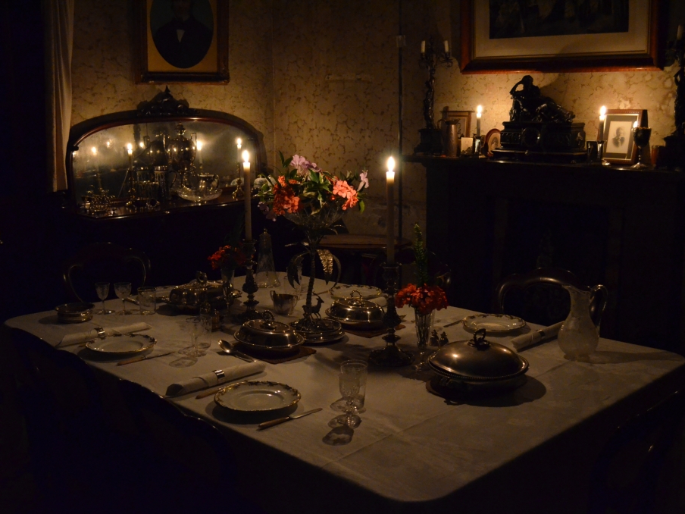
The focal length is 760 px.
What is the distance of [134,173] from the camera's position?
15.2 ft

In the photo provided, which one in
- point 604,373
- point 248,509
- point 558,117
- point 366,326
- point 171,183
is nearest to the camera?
point 248,509

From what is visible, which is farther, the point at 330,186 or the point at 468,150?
the point at 468,150

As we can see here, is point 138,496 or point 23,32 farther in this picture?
point 23,32

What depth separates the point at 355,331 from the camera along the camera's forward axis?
239 cm

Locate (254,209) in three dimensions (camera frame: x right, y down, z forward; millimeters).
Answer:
(-560, -301, 4811)

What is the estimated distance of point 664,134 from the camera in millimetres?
3608

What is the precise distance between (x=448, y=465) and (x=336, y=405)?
38 centimetres

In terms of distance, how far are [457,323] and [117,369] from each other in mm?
1097

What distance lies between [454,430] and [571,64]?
2760mm

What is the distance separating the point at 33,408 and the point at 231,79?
3.46 m

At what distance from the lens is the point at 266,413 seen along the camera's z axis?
1722mm

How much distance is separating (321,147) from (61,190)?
1818 mm

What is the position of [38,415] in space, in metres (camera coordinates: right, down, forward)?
(-0.84, 0.44, 2.10)

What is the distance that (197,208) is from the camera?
450cm

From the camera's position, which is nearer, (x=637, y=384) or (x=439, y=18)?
(x=637, y=384)

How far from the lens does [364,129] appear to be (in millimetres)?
5003

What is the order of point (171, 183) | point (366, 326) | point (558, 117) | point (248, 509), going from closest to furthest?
point (248, 509) → point (366, 326) → point (558, 117) → point (171, 183)

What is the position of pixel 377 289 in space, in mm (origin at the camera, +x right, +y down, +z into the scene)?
(132, 121, 2845)

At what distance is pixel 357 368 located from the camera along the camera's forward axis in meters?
1.72

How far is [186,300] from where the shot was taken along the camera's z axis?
261 cm

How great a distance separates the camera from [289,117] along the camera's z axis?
17.8ft

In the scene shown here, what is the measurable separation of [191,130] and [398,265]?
314 cm
